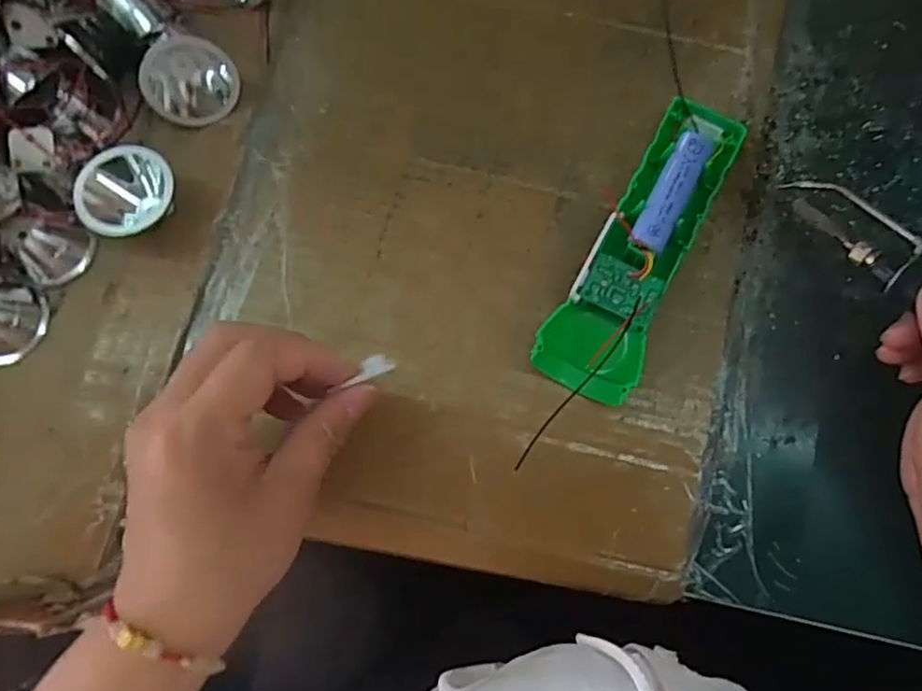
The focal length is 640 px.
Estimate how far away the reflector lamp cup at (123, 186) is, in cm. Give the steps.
Edge pixels: (72, 191), (175, 191)
True size: about 4.9 cm
Size in pixels = 175 - 72 = 103 px
Distance = focal length * true size / size in pixels = 640 * 4.9 / 103 = 30.4 cm
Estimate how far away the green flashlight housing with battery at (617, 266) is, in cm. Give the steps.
Edge pixels: (698, 106), (573, 393)
True size: about 15.6 cm
Size in pixels = sqrt((698 - 573)^2 + (393 - 106)^2) = 313 px
Distance = focal length * true size / size in pixels = 640 * 15.6 / 313 = 31.9 cm
